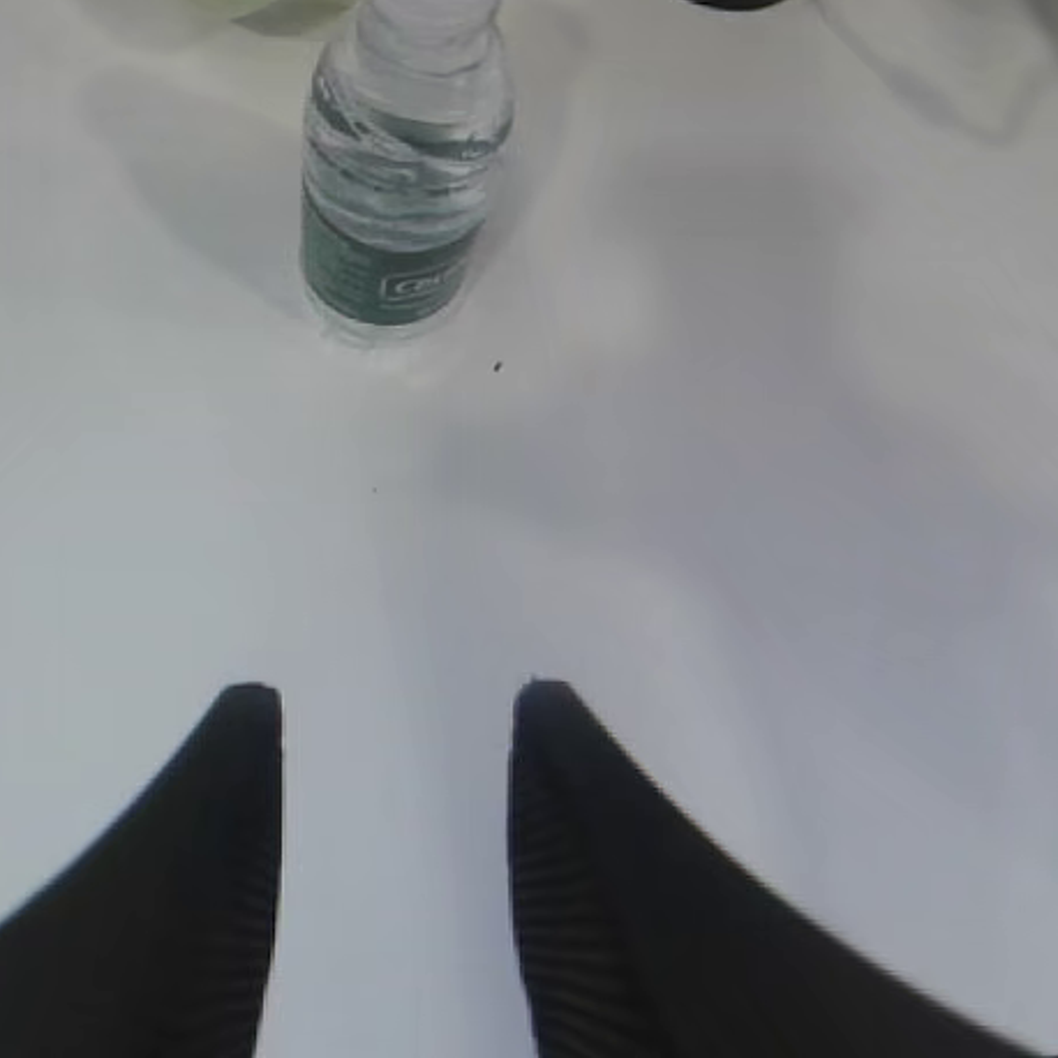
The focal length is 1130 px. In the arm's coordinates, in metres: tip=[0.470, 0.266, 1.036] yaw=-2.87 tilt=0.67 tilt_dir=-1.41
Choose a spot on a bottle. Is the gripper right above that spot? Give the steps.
Bottle: pixel (410, 109)
Going straight down, the gripper lands at: (314, 799)
Error right in the image ≈ 0.016 m
Error up in the image ≈ 0.171 m
Image right, in the arm's axes = (cos(yaw), sin(yaw)) = (cos(-2.87), sin(-2.87)) = (-0.963, -0.268)
Image up, in the arm's axes = (-sin(yaw), cos(yaw)) = (0.268, -0.963)
Move = error right × image right + error up × image up = 0.016 × (-0.963, -0.268) + 0.171 × (0.268, -0.963) = (0.030, -0.169) m
Target = tip + move = (0.470, 0.266) + (0.030, -0.169) = (0.500, 0.097) m
Length of the move = √(0.030² + (-0.169)²) = 0.172 m
Lined up (within 0.02 m)? 0.172 ≥ 0.02, so no
